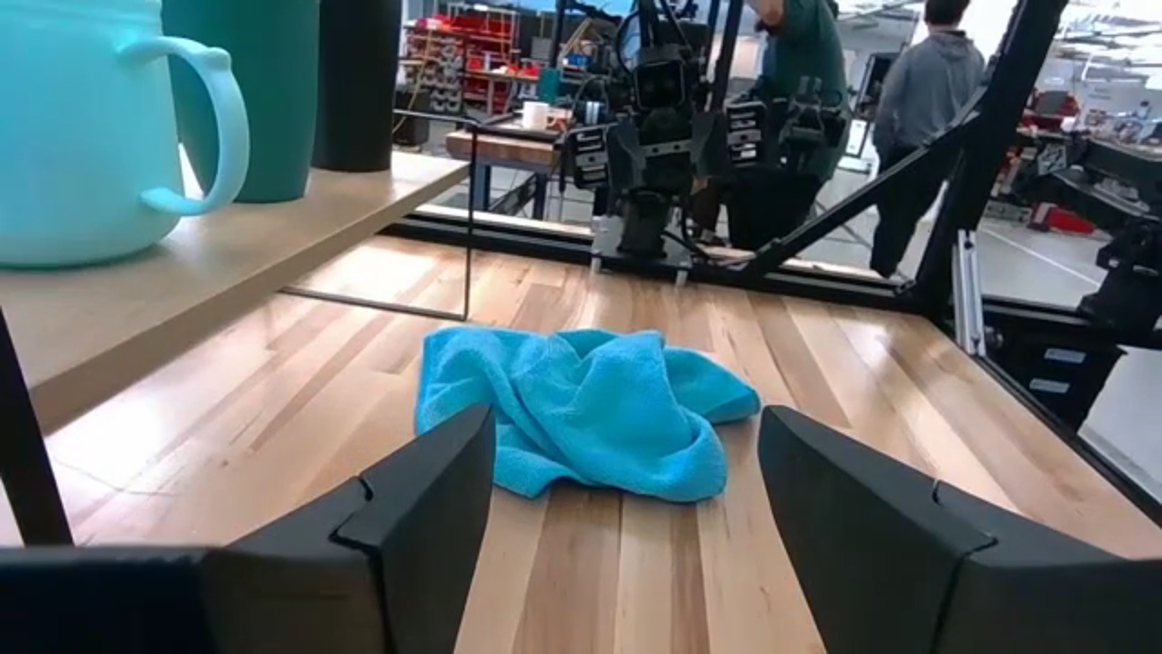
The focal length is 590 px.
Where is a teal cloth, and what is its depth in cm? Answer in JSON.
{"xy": [607, 400], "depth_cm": 36.7}
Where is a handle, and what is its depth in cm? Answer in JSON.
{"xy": [207, 60], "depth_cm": 19.0}
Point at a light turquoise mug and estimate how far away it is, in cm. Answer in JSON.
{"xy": [95, 202], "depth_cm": 19.9}
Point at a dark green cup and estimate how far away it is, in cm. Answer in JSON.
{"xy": [264, 29], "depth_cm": 27.7}
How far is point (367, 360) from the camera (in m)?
0.466
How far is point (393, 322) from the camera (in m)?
0.534
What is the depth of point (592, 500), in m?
0.348
